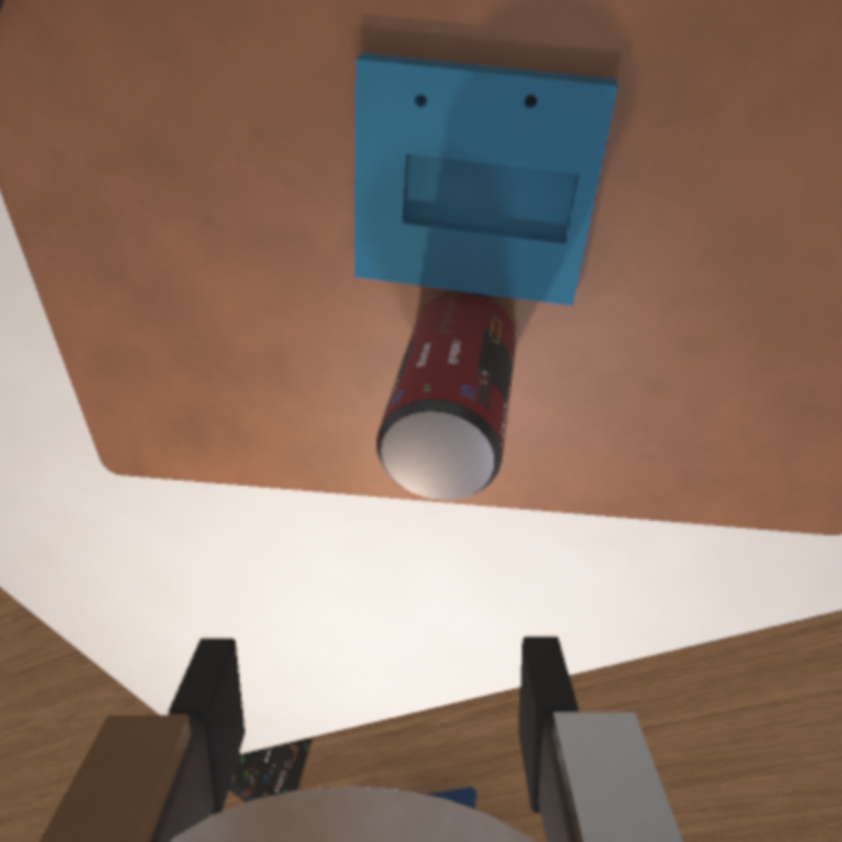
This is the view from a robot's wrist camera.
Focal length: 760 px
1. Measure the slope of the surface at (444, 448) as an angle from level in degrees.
Around 0°.
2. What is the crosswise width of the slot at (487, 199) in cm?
Around 4 centimetres.
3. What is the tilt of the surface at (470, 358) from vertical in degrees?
Around 0°.
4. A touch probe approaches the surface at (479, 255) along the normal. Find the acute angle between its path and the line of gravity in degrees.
Around 0°.
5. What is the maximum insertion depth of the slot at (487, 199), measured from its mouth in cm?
Around 1 centimetre.
